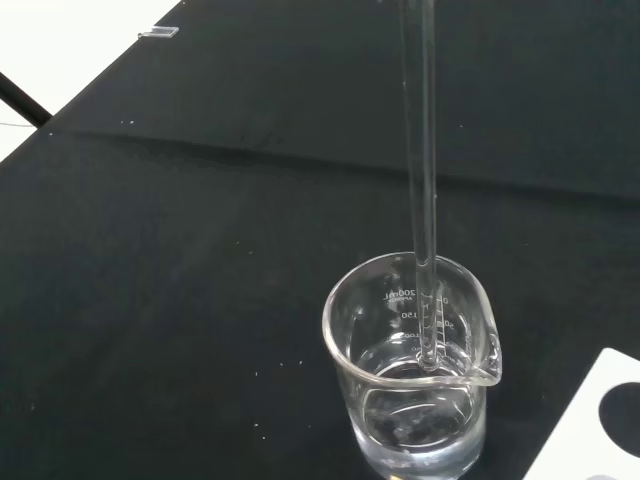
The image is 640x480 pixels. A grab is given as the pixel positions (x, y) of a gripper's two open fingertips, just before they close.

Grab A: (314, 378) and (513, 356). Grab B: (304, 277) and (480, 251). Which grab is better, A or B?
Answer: A

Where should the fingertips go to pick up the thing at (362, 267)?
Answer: [[307, 360], [512, 340]]

